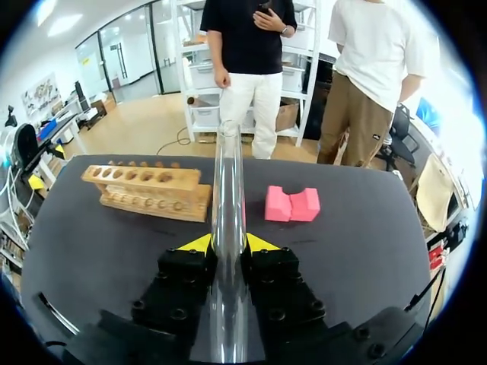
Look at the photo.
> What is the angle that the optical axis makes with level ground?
50 deg.
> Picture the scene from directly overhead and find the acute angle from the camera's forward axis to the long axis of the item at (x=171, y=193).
87 deg.
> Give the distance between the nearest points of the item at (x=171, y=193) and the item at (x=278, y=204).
4 inches.
